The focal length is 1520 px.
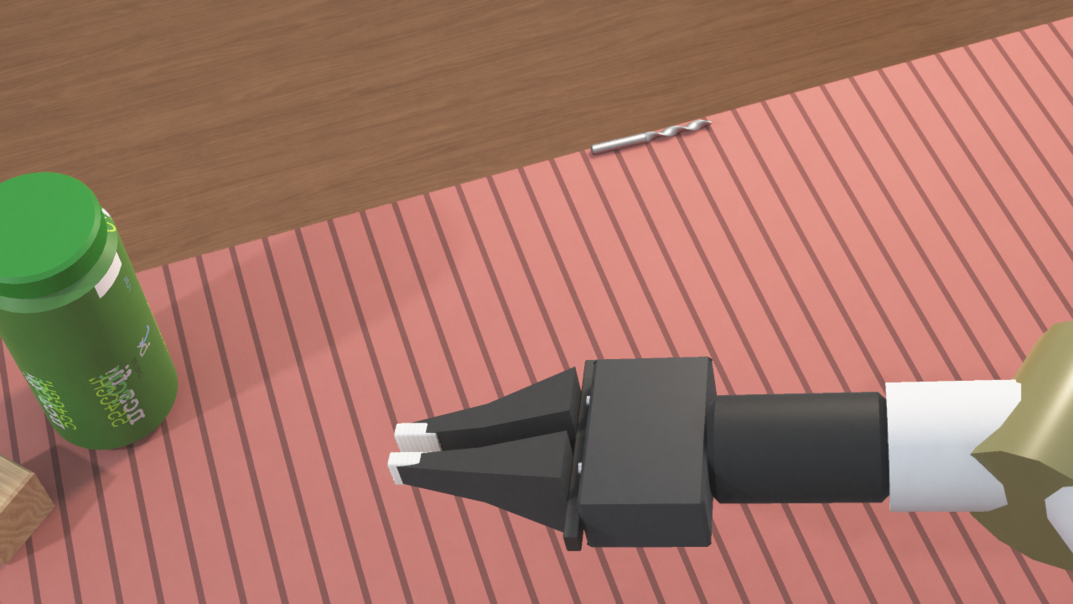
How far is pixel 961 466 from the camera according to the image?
566mm

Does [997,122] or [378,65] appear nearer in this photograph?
[997,122]

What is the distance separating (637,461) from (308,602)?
0.677 feet

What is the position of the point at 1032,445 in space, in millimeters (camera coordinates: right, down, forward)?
(178, 52, 547)

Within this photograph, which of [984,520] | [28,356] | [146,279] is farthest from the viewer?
[146,279]

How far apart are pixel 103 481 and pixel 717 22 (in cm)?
140.7

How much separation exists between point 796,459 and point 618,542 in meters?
0.078

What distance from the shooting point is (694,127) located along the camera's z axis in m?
0.872

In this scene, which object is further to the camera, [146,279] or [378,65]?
[378,65]

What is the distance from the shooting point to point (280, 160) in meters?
1.896

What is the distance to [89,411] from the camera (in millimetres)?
730

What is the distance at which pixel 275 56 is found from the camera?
6.558 ft

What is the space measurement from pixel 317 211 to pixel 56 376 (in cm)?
115.3

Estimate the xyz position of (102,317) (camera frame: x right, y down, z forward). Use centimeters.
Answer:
(-19.5, 0.7, 68.5)

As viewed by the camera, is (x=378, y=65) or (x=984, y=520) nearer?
(x=984, y=520)

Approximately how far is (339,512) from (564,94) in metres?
1.263

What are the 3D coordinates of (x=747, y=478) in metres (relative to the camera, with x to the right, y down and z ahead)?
(0.081, 0.068, 0.587)

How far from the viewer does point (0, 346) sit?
0.805 metres

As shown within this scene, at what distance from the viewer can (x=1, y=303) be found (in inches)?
26.10

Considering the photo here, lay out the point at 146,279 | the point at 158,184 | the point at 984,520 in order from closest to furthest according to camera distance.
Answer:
1. the point at 984,520
2. the point at 146,279
3. the point at 158,184

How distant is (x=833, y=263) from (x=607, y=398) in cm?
24.6

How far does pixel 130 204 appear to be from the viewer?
1.864 metres

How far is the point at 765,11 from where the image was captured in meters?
2.017
